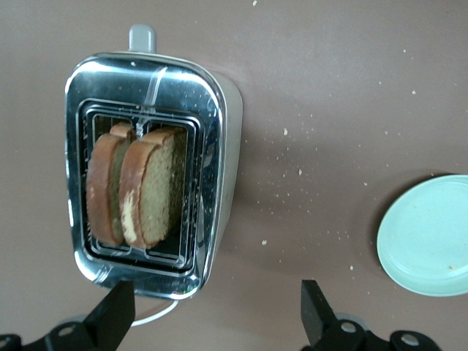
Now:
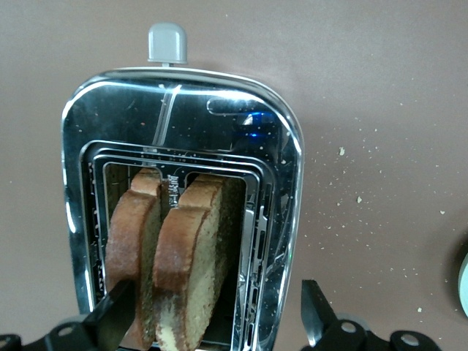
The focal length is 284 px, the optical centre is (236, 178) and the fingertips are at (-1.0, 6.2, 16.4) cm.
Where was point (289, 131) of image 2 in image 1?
[212, 94]
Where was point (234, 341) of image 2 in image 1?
[181, 249]
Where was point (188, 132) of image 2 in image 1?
[149, 94]
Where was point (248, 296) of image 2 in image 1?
[191, 215]
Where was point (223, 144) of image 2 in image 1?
[171, 102]
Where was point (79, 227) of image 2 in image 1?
[74, 161]
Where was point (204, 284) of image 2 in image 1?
[158, 201]
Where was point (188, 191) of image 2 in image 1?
[148, 134]
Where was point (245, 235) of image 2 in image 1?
[188, 170]
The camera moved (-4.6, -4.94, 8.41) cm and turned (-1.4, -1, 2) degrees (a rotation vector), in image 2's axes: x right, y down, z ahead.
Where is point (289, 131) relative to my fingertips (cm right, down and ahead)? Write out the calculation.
In image 1: (212, 94)
Lens distortion: small
Corrected for the turn = (212, 94) rotated by (1.4, 1, -2) degrees = (214, 87)
Disparity in x = 214 − 289 = -75 px
Pixels from centre = 214 − 236 = -22 px
Depth = (focal length × move right − pixels from centre × move ahead) ÷ disparity = (284 × (-4.6) − (-22) × 8.41) ÷ (-75) = (-1306.4 − (-185.02)) ÷ (-75) = -1121.38 ÷ (-75) = 15.0 cm
Right of the camera = (x − centre x) × depth ÷ focal length = (289 − 236) × 15.0 ÷ 284 = 2.8 cm
Down from the camera = (y − centre y) × depth ÷ focal length = (131 − 178) × 15.0 ÷ 284 = -2.5 cm
Offset = (right, down, depth) − fingertips = (2.8, -2.5, 15.0) − (-1.0, 6.2, 16.4) = (3.8, -8.7, -1.4) cm
Between the fingers? no
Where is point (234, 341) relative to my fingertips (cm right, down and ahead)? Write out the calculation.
In image 1: (181, 249)
Lens distortion: small
Corrected for the turn = (181, 249) rotated by (1.4, 1, -2) degrees = (189, 243)
Disparity in y = 243 − 341 = -98 px
Pixels from centre = 243 − 178 = 65 px
Depth = (focal length × move down − pixels from centre × move ahead) ÷ disparity = (284 × (-4.94) − 65 × 8.41) ÷ (-98) = (-1402.96 − 546.65) ÷ (-98) = -1949.61 ÷ (-98) = 19.9 cm
Right of the camera = (x − centre x) × depth ÷ focal length = (234 − 236) × 19.9 ÷ 284 = -0.1 cm
Down from the camera = (y − centre y) × depth ÷ focal length = (341 − 178) × 19.9 ÷ 284 = 11.4 cm
Offset = (right, down, depth) − fingertips = (-0.1, 11.4, 19.9) − (-1.0, 6.2, 16.4) = (0.9, 5.2, 3.5) cm
Between the fingers? no
